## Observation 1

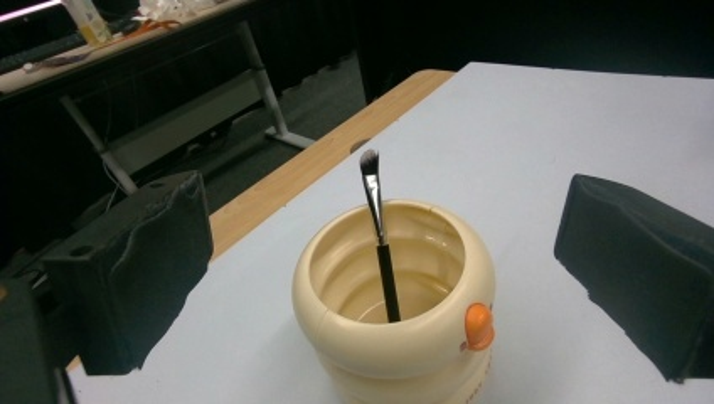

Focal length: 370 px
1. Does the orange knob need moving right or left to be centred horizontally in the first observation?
Left.
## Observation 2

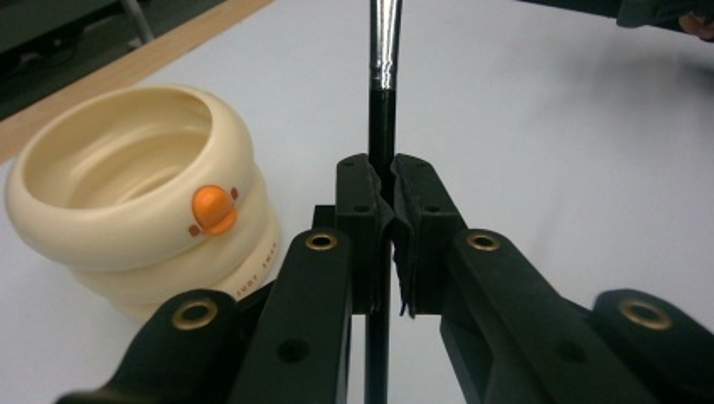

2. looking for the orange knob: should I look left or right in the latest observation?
Left.
